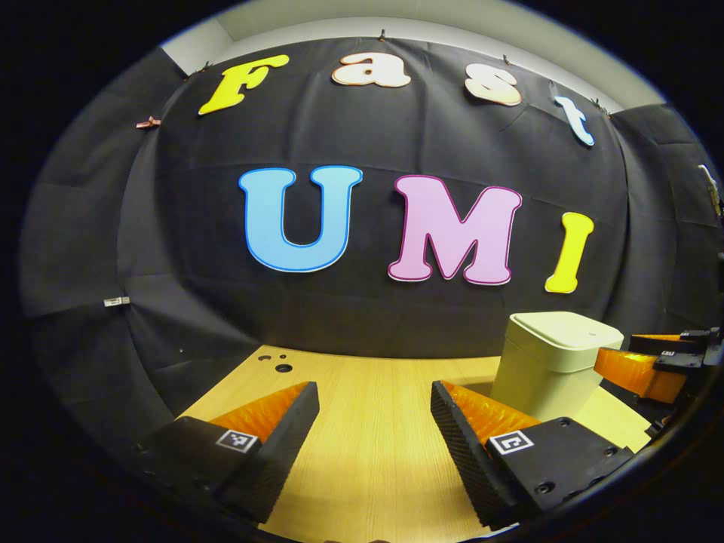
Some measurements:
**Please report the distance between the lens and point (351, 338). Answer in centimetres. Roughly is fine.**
~67 centimetres

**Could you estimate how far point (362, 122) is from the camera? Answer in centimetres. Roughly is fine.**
~53 centimetres

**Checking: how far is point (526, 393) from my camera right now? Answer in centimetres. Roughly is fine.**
~27 centimetres

